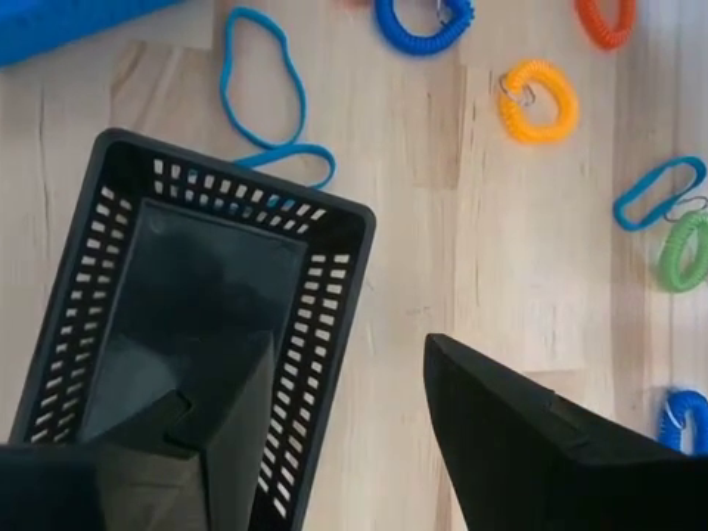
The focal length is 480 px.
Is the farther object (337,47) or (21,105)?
(337,47)

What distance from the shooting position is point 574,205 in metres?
0.31

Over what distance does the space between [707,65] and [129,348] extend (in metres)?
0.41

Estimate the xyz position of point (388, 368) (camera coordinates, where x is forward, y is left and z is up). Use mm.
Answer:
(262, -18, -56)

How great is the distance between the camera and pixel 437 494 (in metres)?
0.27

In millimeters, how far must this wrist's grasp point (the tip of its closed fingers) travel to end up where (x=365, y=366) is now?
152

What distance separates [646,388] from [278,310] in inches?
9.74

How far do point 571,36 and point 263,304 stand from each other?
25.2cm

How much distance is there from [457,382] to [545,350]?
230 mm

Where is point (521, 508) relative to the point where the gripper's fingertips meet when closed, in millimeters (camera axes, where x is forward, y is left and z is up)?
(-40, -23, -15)

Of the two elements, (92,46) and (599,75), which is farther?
(599,75)

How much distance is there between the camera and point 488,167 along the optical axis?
286mm

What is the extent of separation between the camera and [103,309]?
0.20 metres

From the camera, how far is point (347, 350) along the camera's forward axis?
0.834 ft

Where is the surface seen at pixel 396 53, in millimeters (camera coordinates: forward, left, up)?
(267, -23, 117)

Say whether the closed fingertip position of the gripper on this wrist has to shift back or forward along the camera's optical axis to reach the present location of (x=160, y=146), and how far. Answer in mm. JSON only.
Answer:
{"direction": "forward", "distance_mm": 64}

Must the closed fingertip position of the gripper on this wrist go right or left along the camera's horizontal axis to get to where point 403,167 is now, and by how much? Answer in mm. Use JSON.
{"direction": "right", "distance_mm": 26}

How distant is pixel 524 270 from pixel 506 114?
9.2cm

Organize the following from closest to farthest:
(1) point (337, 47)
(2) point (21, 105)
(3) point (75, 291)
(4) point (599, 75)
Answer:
(3) point (75, 291) < (2) point (21, 105) < (1) point (337, 47) < (4) point (599, 75)

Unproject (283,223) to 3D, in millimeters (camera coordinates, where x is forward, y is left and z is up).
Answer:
(225, 33, 20)

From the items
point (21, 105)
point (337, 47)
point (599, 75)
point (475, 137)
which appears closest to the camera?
point (21, 105)

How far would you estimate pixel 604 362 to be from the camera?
31.1 centimetres

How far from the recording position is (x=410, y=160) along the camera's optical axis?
26.9 centimetres

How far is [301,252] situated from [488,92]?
0.486ft

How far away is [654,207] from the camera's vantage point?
327mm

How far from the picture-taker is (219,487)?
6.3cm

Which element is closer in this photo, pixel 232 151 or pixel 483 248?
pixel 232 151
